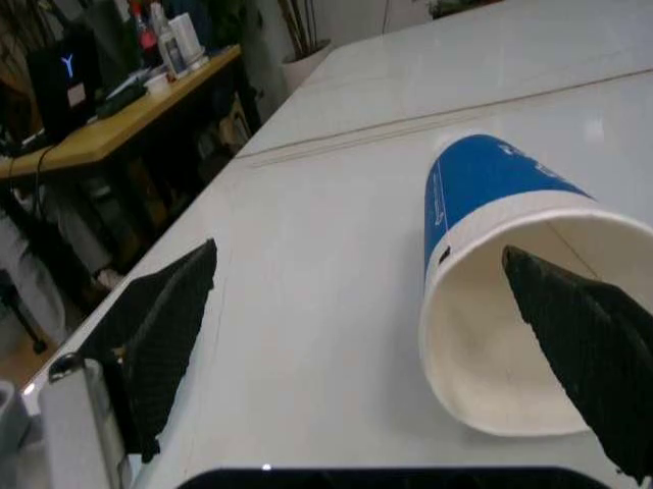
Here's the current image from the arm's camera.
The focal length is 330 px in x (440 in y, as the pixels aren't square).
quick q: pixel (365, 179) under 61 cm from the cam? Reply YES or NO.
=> YES
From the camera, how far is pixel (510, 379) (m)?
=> 0.15 m
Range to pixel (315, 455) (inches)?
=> 6 in
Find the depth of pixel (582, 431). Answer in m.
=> 0.14 m
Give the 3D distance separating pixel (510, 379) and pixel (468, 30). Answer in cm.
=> 50 cm
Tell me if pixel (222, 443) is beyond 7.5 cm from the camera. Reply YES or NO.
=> YES
